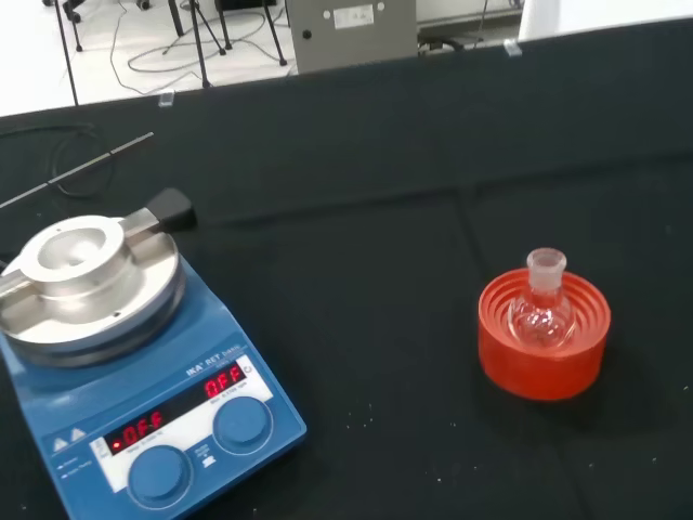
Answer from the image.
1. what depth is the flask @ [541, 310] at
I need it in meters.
0.491 m
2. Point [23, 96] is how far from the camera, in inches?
104.8 in
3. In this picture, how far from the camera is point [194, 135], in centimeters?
85.3 cm
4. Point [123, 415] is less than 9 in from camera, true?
no
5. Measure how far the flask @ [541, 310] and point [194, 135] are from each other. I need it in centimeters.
53.6 cm
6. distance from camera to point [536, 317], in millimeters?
493 mm
